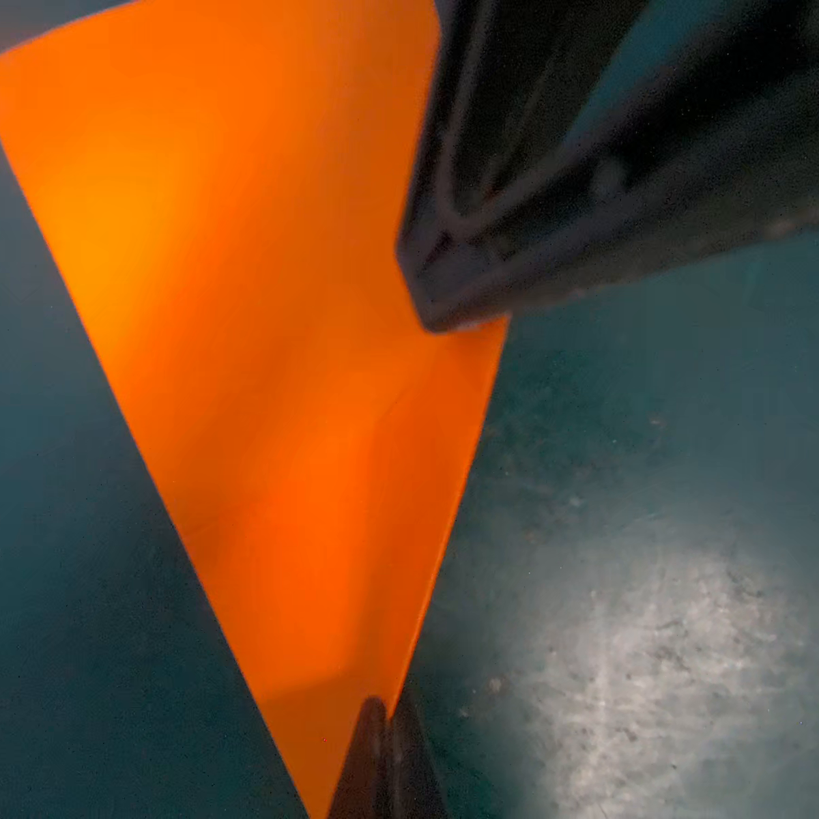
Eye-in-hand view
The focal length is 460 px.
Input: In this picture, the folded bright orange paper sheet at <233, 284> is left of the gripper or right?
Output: left
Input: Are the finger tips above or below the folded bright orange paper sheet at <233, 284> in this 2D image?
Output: below
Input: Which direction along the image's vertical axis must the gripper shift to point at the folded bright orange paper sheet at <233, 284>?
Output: up
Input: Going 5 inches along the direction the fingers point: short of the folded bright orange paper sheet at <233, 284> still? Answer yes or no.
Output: no
